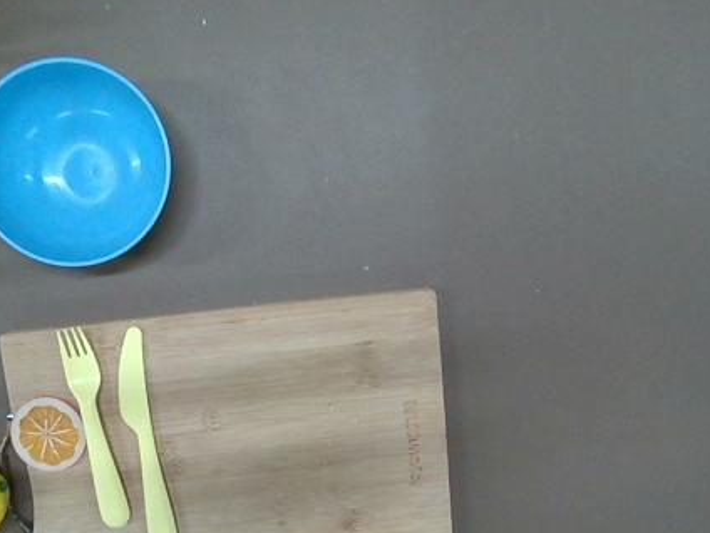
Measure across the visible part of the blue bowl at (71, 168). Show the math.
Actual size ≈ 13.5 cm
Edges: (68, 57), (68, 265)
Size in pixels = 265 - 57 = 208 px
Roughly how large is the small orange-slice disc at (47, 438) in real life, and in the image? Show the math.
Actual size ≈ 5.6 cm
Edges: (47, 398), (47, 470)
Size in pixels = 470 - 398 = 72 px
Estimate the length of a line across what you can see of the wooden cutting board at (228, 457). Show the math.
Actual size ≈ 32.2 cm
Edges: (29, 477), (444, 436)
Size in pixels = √((444 - 29)² + (477 - 436)²) = 417 px
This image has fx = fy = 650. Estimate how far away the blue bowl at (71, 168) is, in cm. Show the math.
Distance = focal length × actual size / size in pixels = 650 × 13.5 / 208 = 42.2 cm
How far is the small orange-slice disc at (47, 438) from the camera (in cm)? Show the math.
Distance = focal length × actual size / size in pixels = 650 × 5.6 / 72 = 50.6 cm
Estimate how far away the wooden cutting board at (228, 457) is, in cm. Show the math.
Distance = focal length × actual size / size in pixels = 650 × 32.2 / 417 = 50.2 cm
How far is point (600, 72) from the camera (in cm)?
47.9
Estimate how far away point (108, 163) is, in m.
0.465
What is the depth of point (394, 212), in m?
0.490
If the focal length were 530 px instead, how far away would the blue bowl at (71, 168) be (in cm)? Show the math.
Distance = focal length × actual size / size in pixels = 530 × 13.5 / 208 = 34.4 cm
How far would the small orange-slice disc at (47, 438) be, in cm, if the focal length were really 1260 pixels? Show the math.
Distance = focal length × actual size / size in pixels = 1260 × 5.6 / 72 = 98.0 cm
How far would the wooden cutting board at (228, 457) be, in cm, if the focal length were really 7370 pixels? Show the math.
Distance = focal length × actual size / size in pixels = 7370 × 32.2 / 417 = 569.1 cm
